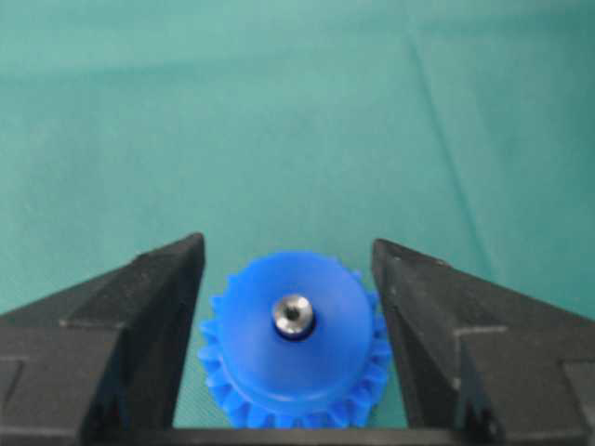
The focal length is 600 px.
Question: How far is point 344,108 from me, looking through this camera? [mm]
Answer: ~286 mm

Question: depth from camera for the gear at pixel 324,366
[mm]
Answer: ~180 mm

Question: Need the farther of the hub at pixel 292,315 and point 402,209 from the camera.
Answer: point 402,209

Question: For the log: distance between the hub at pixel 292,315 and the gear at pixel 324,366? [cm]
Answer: ~1.8 cm

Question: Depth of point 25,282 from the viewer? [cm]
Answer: ~24.4 cm

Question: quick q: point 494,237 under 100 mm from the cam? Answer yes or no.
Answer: no

